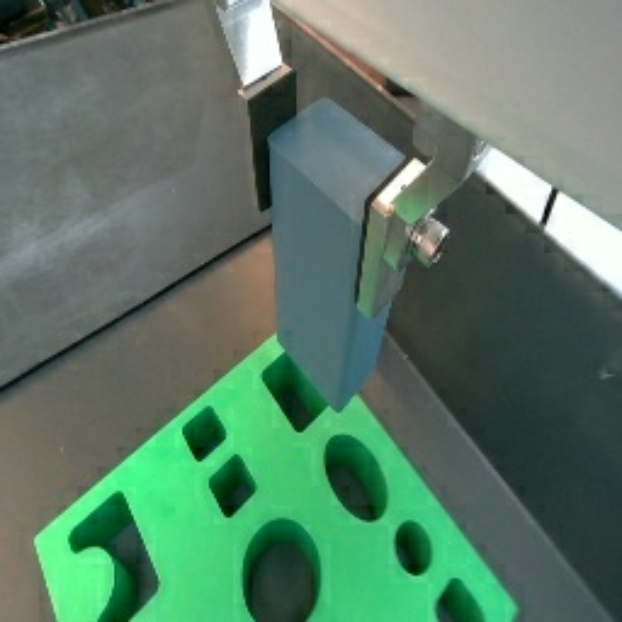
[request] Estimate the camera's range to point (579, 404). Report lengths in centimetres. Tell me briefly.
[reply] 27.9 centimeters from the camera.
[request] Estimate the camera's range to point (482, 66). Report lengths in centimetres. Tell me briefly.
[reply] 6.7 centimeters from the camera.
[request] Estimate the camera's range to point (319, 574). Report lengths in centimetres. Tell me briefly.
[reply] 25.8 centimeters from the camera.
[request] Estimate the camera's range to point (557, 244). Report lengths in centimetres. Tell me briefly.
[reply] 27.0 centimeters from the camera.
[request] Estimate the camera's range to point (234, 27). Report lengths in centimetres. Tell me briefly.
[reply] 11.7 centimeters from the camera.
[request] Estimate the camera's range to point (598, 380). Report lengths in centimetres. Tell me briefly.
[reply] 26.7 centimeters from the camera.
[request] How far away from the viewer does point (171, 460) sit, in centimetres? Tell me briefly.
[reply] I'd estimate 27.9 centimeters.
